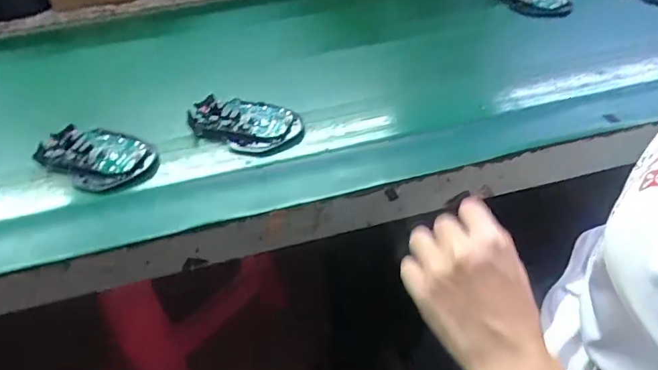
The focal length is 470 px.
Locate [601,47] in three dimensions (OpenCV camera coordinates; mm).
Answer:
(375, -189, 645)

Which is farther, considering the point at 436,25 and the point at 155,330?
the point at 155,330

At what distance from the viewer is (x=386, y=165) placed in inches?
16.06

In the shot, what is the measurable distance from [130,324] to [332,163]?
761mm

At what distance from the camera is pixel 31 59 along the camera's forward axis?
764mm

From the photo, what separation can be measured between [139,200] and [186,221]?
0.191ft

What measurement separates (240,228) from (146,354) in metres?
0.753

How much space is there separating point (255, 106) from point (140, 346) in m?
0.723

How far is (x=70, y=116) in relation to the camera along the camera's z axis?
90.2 cm

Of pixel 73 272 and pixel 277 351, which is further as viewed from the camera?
pixel 277 351

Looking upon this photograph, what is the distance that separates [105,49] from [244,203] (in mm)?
499

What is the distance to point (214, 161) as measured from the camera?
0.435 m

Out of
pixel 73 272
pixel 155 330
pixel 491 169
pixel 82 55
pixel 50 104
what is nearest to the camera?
pixel 73 272

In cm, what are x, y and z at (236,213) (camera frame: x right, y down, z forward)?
(-7.6, 2.3, 38.3)

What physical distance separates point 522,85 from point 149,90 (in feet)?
2.149

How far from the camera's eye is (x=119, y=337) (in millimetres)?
959

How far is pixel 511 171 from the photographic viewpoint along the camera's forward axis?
44.4cm

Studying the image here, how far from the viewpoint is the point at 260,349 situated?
1089 millimetres

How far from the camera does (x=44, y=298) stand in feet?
1.308

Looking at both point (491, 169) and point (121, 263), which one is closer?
point (121, 263)

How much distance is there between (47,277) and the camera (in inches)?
14.96

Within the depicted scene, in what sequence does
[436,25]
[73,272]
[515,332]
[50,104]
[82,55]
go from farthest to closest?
1. [50,104]
2. [82,55]
3. [436,25]
4. [73,272]
5. [515,332]

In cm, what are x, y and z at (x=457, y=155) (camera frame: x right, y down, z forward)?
(11.6, -2.6, 42.1)
